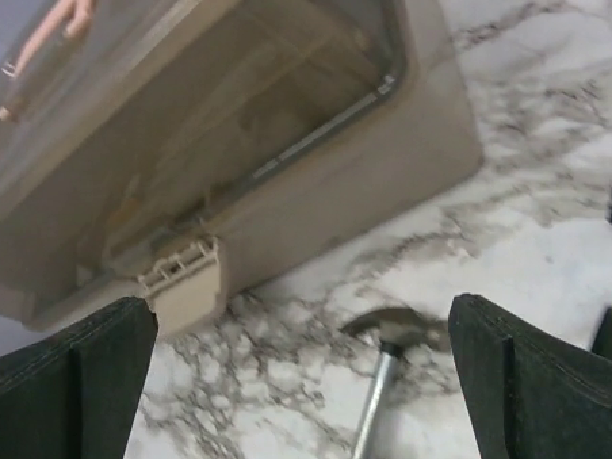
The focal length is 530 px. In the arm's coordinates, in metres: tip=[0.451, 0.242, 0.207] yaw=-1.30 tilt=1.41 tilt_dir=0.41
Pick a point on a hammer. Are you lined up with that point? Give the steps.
Hammer: at (401, 326)
Where the gripper would land if lowered vertically: (551, 403)
Gap right in the image ~ -0.075 m
Gap up in the image ~ 0.054 m
Image right, in the arm's axes = (cos(yaw), sin(yaw)) = (cos(-1.30), sin(-1.30)) = (0.267, -0.964)
Image up, in the arm's axes = (-sin(yaw), cos(yaw)) = (0.964, 0.267)
Move = gap right * image right + gap up * image up = -0.075 * (0.267, -0.964) + 0.054 * (0.964, 0.267) = (0.032, 0.087) m
Goal = tip + move = (0.451, 0.242) + (0.032, 0.087) = (0.483, 0.329) m
Length of the move = sqrt(0.032**2 + 0.087**2) = 0.093 m
Lined up (within 0.02 m)? 0.093 >= 0.02, so no
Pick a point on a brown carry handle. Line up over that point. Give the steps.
Brown carry handle: at (76, 6)
Where the gripper would land if lowered vertically: (551, 403)
Gap right in the image ~ -0.169 m
Gap up in the image ~ 0.239 m
Image right, in the arm's axes = (cos(yaw), sin(yaw)) = (cos(-1.30), sin(-1.30)) = (0.267, -0.964)
Image up, in the arm's axes = (-sin(yaw), cos(yaw)) = (0.964, 0.267)
Move = gap right * image right + gap up * image up = -0.169 * (0.267, -0.964) + 0.239 * (0.964, 0.267) = (0.185, 0.227) m
Goal = tip + move = (0.451, 0.242) + (0.185, 0.227) = (0.636, 0.469) m
Length of the move = sqrt(0.185**2 + 0.227**2) = 0.293 m
Lined up before moving (within 0.02 m)? 0.293 >= 0.02, so no
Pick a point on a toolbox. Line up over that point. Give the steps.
Toolbox: at (232, 92)
Where the gripper would land if lowered vertically: (551, 403)
Gap right in the image ~ -0.064 m
Gap up in the image ~ 0.134 m
Image right, in the arm's axes = (cos(yaw), sin(yaw)) = (cos(-1.30), sin(-1.30)) = (0.267, -0.964)
Image up, in the arm's axes = (-sin(yaw), cos(yaw)) = (0.964, 0.267)
Move = gap right * image right + gap up * image up = -0.064 * (0.267, -0.964) + 0.134 * (0.964, 0.267) = (0.112, 0.097) m
Goal = tip + move = (0.451, 0.242) + (0.112, 0.097) = (0.563, 0.339) m
Length of the move = sqrt(0.112**2 + 0.097**2) = 0.148 m
Lined up before moving (within 0.02 m)? 0.148 >= 0.02, so no
